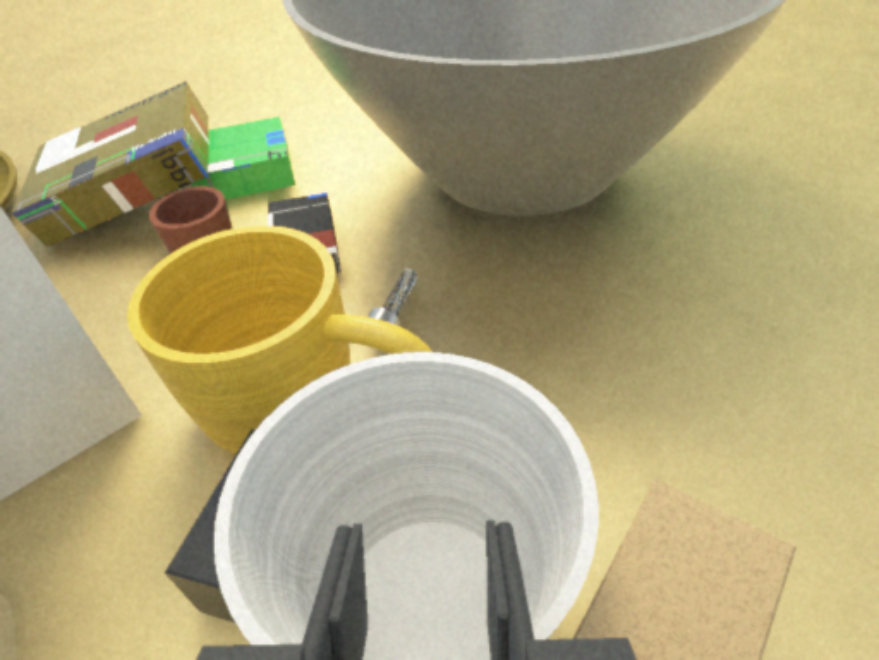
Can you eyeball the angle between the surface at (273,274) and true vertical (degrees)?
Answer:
2
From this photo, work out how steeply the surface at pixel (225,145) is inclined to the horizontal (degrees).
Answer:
0
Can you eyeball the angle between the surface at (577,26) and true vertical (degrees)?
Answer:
32
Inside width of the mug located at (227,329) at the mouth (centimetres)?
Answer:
6.5
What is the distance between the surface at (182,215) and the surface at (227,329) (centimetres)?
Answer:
11.4
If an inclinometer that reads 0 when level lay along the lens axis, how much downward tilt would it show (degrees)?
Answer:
45
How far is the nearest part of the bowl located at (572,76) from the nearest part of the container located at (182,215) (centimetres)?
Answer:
8.6
